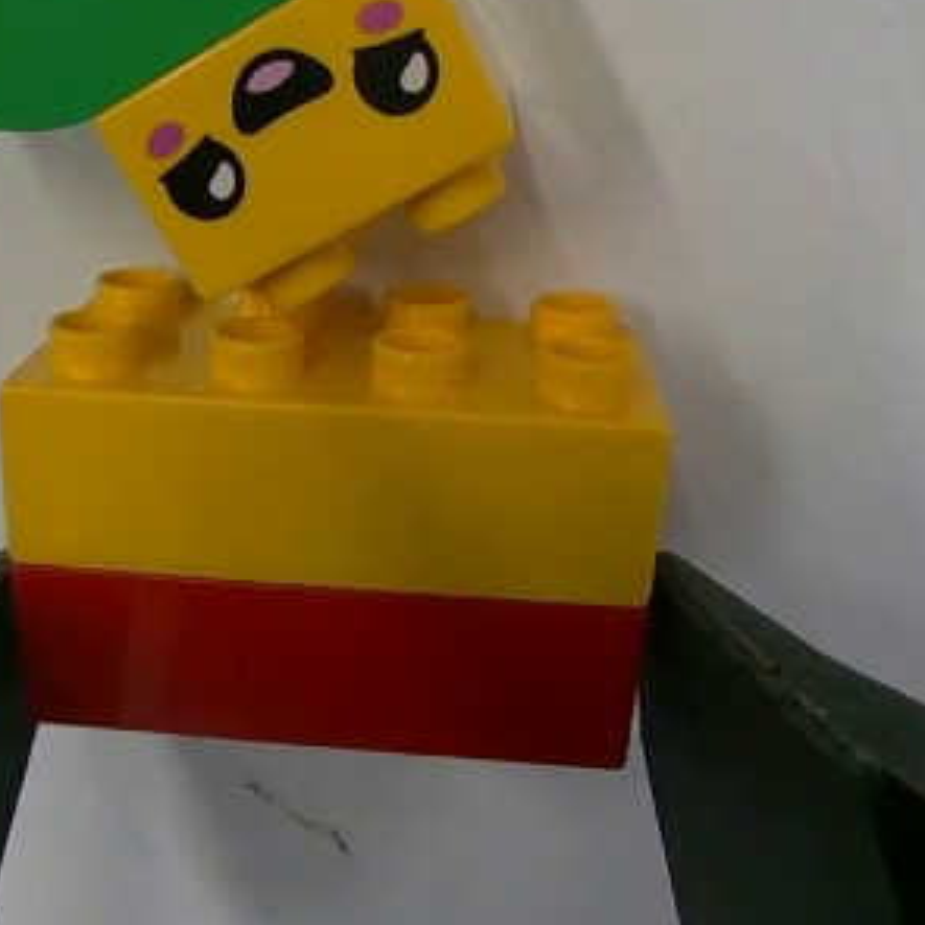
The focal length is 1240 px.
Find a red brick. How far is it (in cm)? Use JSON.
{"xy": [330, 666], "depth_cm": 12.5}
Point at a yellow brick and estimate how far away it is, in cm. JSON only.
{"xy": [333, 487], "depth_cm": 11.8}
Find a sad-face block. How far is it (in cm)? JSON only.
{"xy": [293, 117], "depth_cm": 10.4}
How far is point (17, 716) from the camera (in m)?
0.138
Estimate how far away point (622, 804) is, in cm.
16.6
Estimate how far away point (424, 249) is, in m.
0.139
